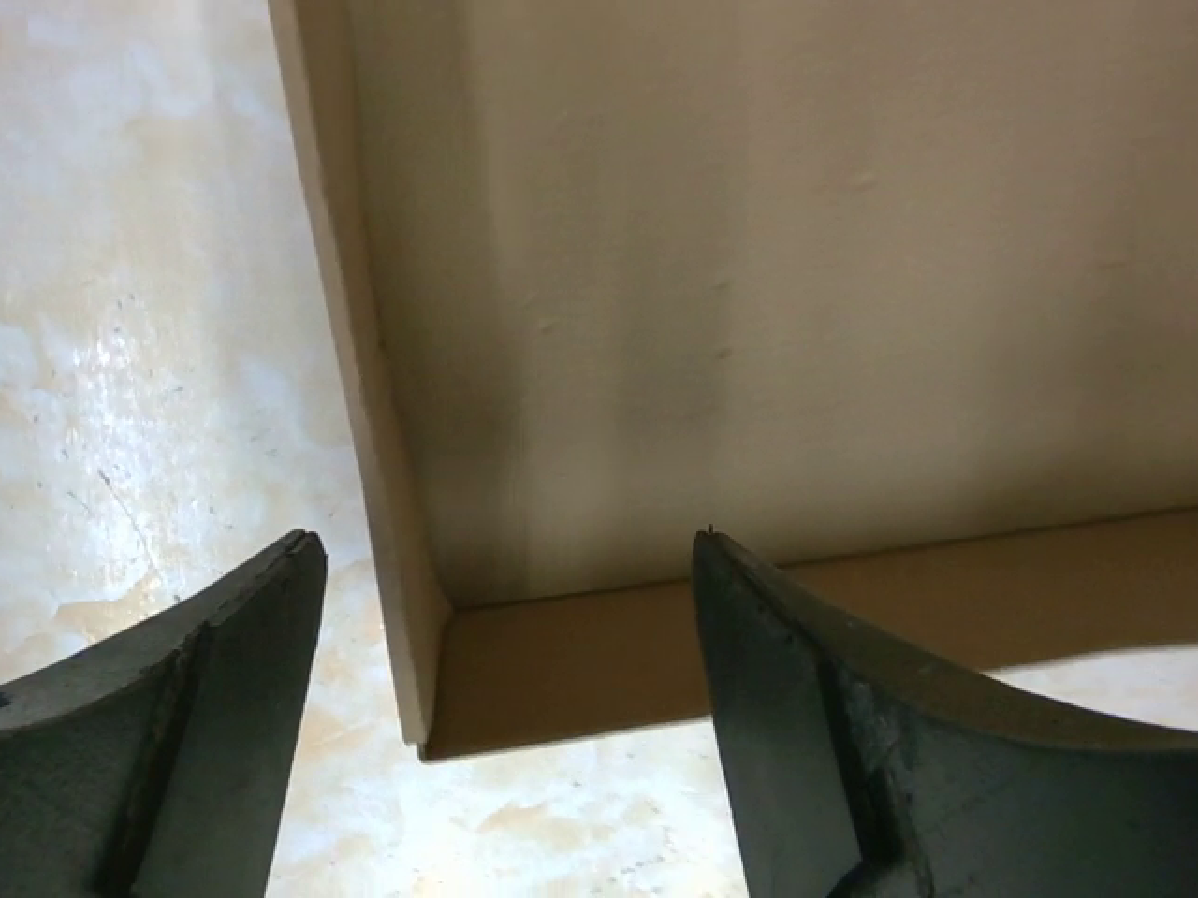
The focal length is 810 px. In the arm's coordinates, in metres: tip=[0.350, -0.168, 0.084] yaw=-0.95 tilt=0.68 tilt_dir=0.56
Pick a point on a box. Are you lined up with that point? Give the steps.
Box: pixel (803, 275)
Where the gripper would land if lowered straight down: (492, 471)
Gap right in the image ≈ 0.080 m
Gap up in the image ≈ 0.052 m
Image right, in the arm's axes = (cos(yaw), sin(yaw)) = (cos(-0.95), sin(-0.95)) = (0.582, -0.813)
Image up, in the arm's axes = (-sin(yaw), cos(yaw)) = (0.813, 0.582)
Move = gap right × image right + gap up × image up = 0.080 × (0.582, -0.813) + 0.052 × (0.813, 0.582) = (0.089, -0.035) m
New position = tip + move = (0.350, -0.168) + (0.089, -0.035) = (0.439, -0.203) m
Distance to move = √(0.089² + (-0.035)²) = 0.096 m
Lined up (within 0.02 m)? 0.096 ≥ 0.02, so no
